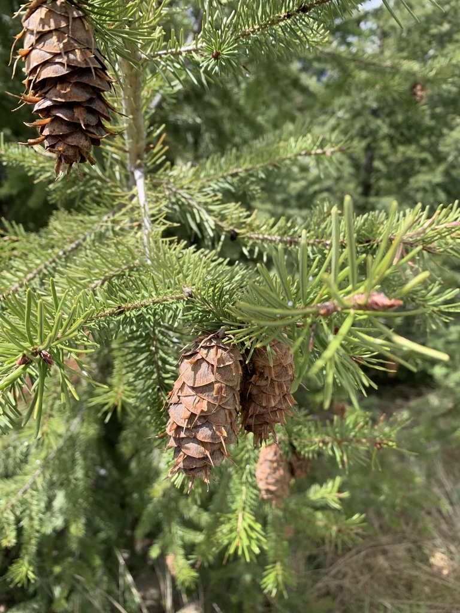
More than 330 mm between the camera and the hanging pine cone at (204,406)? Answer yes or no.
No.
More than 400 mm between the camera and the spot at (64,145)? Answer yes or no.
No.
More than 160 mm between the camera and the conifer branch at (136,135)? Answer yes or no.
Yes.
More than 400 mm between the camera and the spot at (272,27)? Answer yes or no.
No.
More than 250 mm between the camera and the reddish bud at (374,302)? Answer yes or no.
No.
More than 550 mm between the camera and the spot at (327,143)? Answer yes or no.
No.
